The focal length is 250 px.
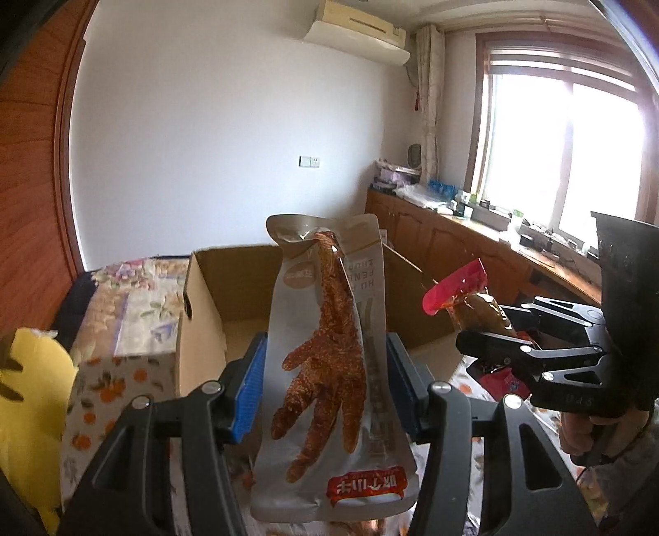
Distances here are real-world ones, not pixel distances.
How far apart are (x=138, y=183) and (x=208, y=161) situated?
21.70 inches

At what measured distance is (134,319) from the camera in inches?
24.81

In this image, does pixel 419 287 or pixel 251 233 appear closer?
pixel 419 287

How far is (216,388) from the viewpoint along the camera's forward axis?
0.252 feet

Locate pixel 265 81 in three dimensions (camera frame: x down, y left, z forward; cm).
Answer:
(-136.9, 44.5, 139.2)

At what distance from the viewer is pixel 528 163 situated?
1263mm

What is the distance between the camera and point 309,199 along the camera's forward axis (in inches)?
78.78

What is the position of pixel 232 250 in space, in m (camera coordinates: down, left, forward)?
(-0.032, 0.129, 0.327)

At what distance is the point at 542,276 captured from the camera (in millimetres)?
925

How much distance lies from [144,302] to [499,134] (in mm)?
2414

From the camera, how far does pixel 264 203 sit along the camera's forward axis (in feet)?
6.085

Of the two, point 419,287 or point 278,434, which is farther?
point 419,287

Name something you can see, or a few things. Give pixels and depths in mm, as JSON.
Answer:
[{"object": "chicken-foot packet", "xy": [329, 371], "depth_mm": 103}]

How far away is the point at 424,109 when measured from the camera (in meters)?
1.665

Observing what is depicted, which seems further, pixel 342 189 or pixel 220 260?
pixel 342 189

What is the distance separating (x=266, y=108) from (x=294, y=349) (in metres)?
1.899

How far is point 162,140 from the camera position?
128.4 centimetres

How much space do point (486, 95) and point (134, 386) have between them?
2379mm
